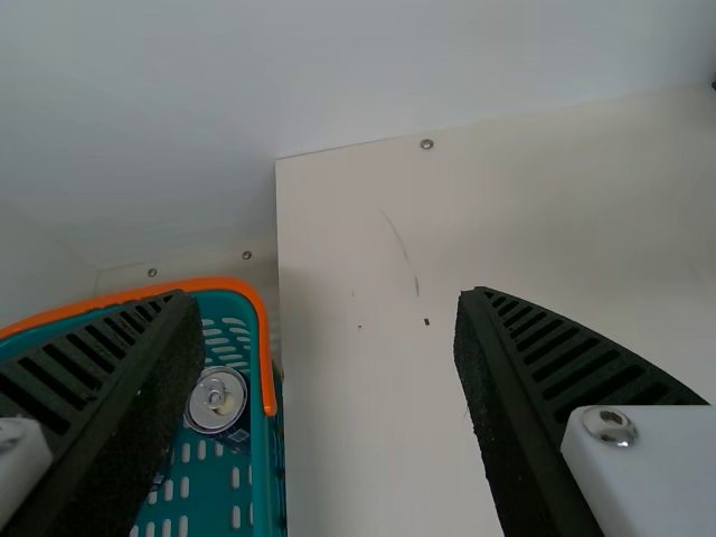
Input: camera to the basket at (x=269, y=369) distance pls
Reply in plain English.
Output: 304mm.
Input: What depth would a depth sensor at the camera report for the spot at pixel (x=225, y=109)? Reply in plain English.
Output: Looks like 426mm.
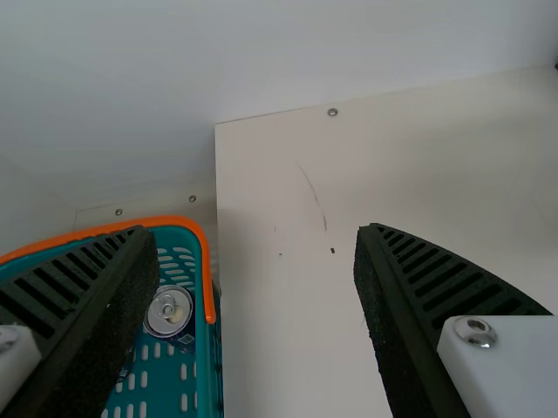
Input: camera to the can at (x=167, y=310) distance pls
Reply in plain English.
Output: 347mm.
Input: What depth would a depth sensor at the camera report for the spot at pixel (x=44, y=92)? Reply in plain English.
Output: Looks like 411mm.
